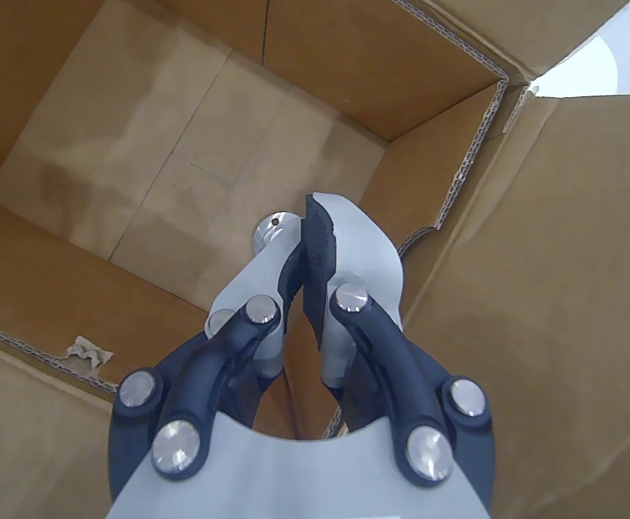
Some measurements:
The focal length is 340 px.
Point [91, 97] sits 269 mm from the camera.
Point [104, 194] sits 283 mm from the camera.
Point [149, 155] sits 285 mm from the camera.
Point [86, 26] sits 257 mm from the camera.
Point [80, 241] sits 285 mm from the camera.
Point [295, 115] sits 300 mm from the camera.
